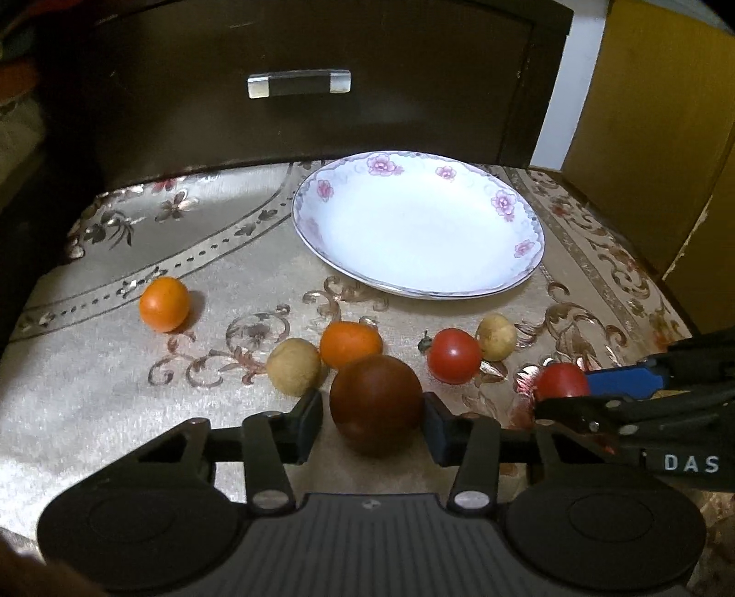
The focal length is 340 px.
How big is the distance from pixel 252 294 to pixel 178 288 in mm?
49

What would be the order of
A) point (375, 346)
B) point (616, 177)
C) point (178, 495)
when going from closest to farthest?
point (178, 495)
point (375, 346)
point (616, 177)

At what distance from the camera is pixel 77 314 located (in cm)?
18.1

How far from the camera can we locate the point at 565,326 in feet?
0.68

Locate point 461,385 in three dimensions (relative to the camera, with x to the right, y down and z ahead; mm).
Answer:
(50, 36, 178)

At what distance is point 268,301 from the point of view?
206 millimetres

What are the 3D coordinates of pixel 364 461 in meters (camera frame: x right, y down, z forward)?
(-0.002, 0.066, 0.149)

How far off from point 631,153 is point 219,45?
0.83 metres

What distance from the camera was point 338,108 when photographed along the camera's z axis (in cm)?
27.9

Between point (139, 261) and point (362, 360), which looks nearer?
point (362, 360)

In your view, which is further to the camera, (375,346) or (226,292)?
(226,292)

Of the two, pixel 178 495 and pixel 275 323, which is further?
pixel 275 323

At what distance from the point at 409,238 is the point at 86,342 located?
24.3 centimetres

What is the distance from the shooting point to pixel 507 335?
176 mm

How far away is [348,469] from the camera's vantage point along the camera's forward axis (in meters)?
0.14

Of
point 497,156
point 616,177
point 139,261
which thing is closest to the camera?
point 139,261

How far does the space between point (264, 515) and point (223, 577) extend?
0.062ft

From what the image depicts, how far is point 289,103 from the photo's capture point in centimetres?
26.5

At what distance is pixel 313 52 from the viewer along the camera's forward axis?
0.755ft

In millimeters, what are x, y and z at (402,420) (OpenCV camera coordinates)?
(13, 41, 134)

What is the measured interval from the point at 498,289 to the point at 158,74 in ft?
1.09

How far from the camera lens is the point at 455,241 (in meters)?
0.25

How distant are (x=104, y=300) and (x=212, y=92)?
204 millimetres
